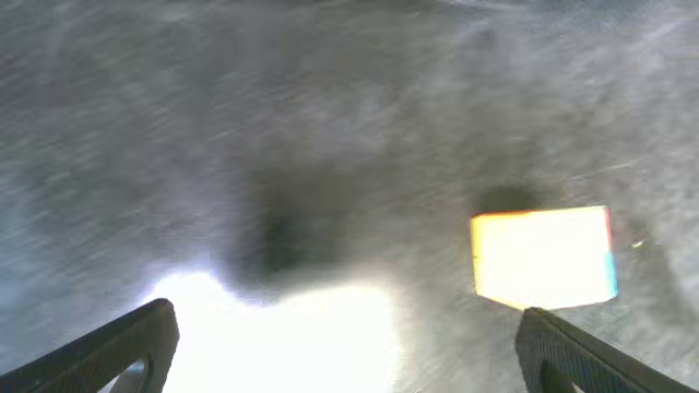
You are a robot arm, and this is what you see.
[request] State the distance between the gripper fingertips and the cube at pixel (543, 257). (in inches) Digits only.
[reply] 5.3
